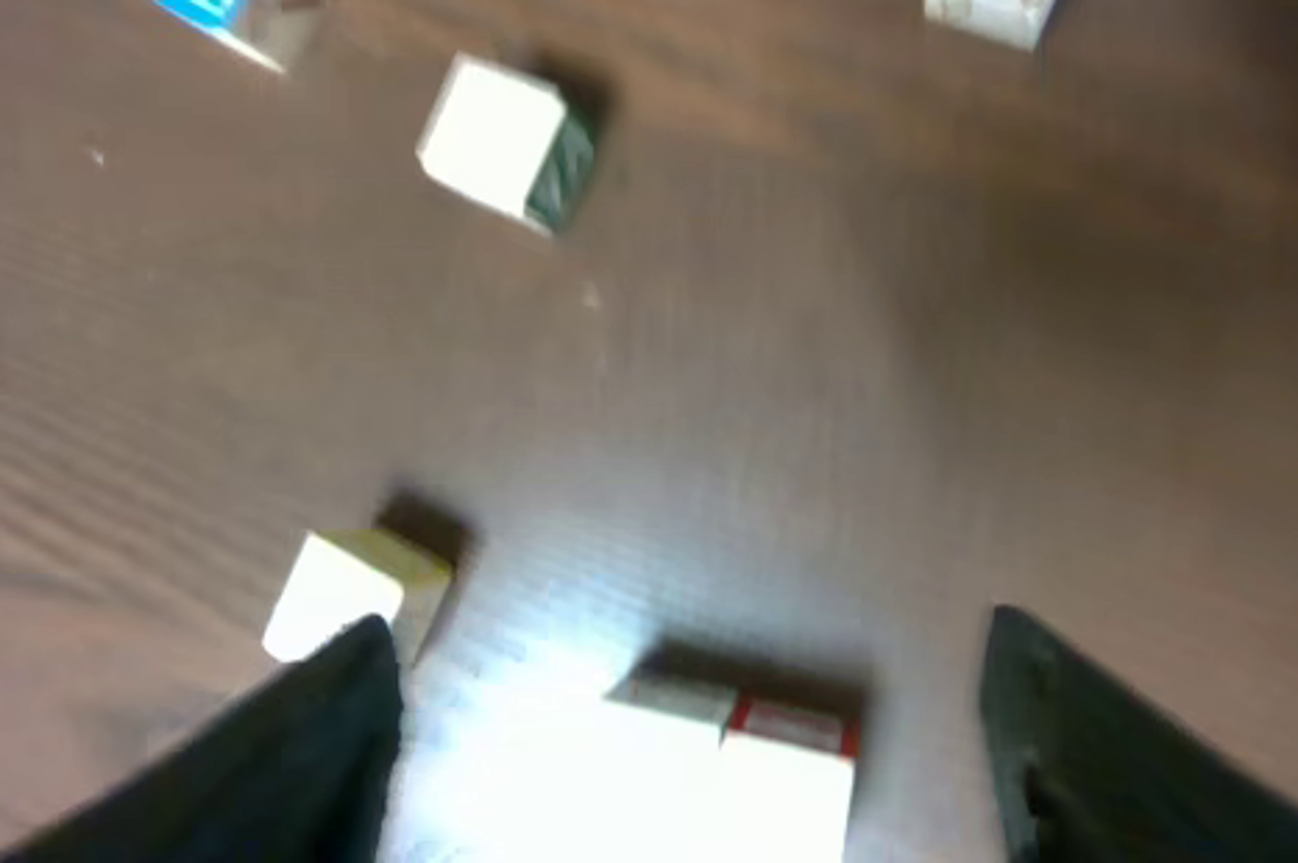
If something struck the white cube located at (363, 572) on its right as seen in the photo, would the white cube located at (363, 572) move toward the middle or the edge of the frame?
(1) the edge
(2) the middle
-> 1
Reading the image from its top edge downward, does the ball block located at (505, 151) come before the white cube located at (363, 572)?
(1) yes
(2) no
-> 1
